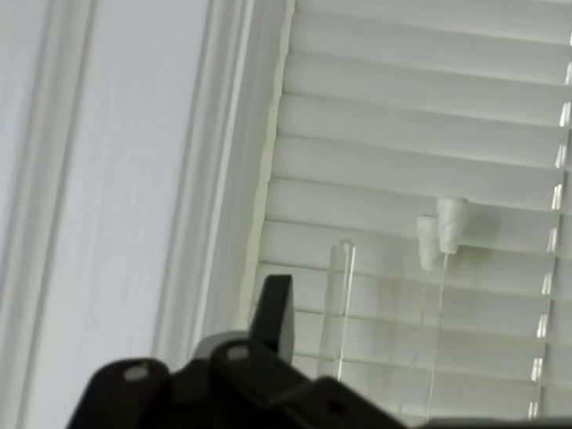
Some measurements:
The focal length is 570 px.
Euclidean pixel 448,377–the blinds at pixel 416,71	13.7 cm
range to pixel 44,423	22.8 cm
